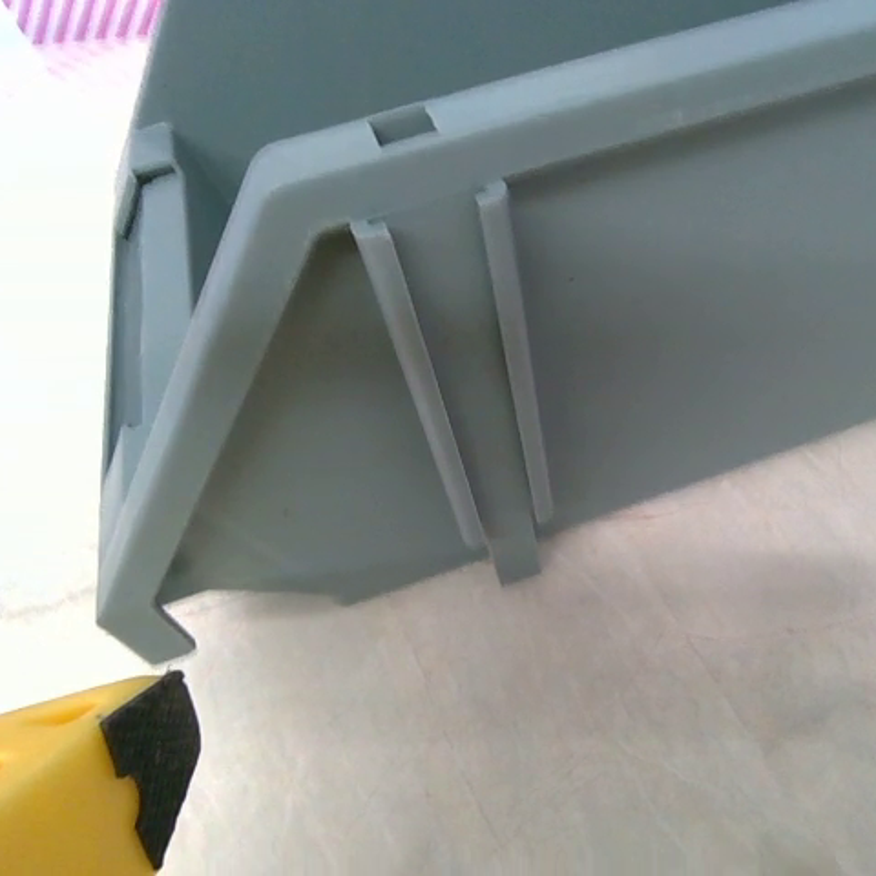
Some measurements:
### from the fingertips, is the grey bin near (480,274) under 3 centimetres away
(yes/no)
no

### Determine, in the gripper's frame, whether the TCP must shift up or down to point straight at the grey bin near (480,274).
up

